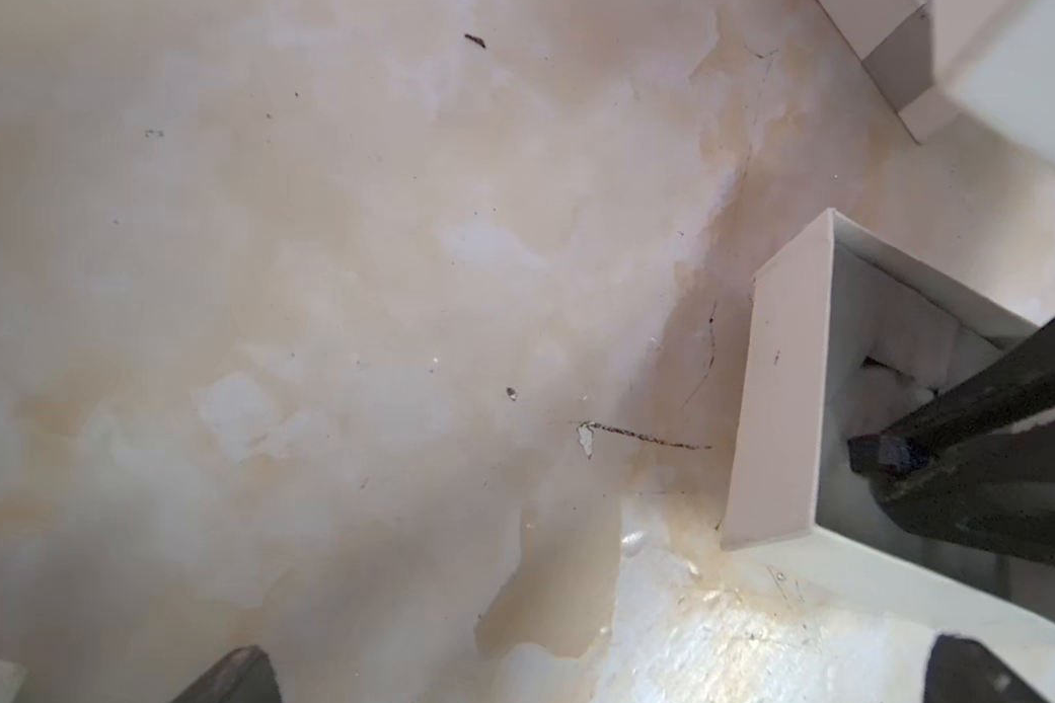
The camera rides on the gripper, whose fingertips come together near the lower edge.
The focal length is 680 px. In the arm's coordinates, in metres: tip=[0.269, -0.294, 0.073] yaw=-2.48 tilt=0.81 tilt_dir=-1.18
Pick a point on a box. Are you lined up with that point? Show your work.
Box: at (867, 330)
Going straight down, the gripper lands at: (522, 626)
Gap right in the picture ~ 0.079 m
Gap up in the picture ~ 0.063 m
Picture right, in the arm's axes = (cos(yaw), sin(yaw)) = (cos(-2.48), sin(-2.48)) = (-0.789, -0.614)
Picture up, in the arm's axes = (-sin(yaw), cos(yaw)) = (0.614, -0.789)
Move = gap right * picture right + gap up * picture up = 0.079 * (-0.789, -0.614) + 0.063 * (0.614, -0.789) = (-0.024, -0.098) m
New position = tip + move = (0.269, -0.294) + (-0.024, -0.098) = (0.245, -0.392) m
Length of the move = sqrt((-0.024)**2 + (-0.098)**2) = 0.101 m
Lined up (within 0.02 m)? 0.101 >= 0.02, so no
